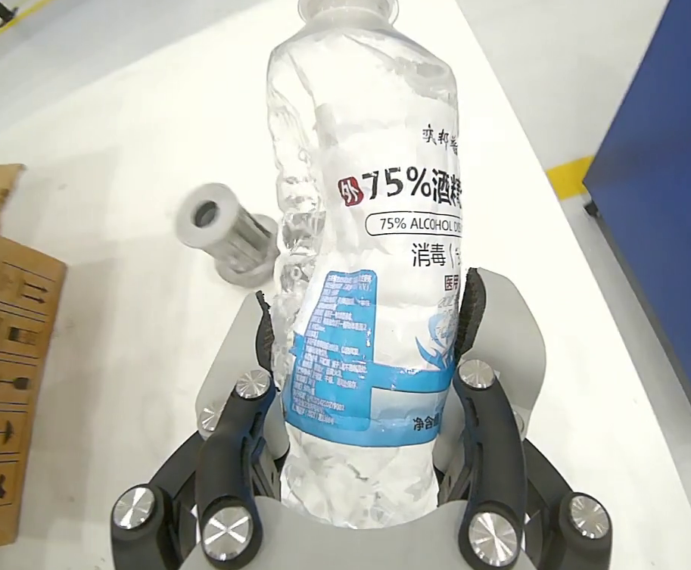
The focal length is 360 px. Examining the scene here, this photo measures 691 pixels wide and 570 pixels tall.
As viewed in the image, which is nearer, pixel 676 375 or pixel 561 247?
pixel 561 247

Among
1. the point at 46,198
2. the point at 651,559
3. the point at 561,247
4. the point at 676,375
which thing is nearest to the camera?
the point at 651,559

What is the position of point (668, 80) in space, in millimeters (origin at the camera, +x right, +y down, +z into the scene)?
(444, -285, 441)

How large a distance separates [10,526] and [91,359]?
142 mm

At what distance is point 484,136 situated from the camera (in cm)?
26.8

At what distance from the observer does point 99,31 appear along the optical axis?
5.887 ft

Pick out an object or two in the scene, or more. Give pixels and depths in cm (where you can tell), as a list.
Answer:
- clear plastic bottle (365, 218)
- metal spool (221, 233): 22.9 cm

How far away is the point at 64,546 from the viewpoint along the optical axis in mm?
265

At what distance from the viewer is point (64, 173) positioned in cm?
40.5

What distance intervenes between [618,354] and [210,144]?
370 mm

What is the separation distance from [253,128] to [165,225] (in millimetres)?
118

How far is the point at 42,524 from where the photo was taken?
27.7 cm

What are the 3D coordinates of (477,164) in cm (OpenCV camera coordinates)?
(9.5, -8.8, 26.3)

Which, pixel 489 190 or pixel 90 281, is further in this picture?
pixel 90 281

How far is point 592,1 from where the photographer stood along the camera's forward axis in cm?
102.2

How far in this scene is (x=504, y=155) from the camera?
258mm

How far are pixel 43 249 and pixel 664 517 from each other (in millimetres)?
538

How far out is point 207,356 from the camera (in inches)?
11.02
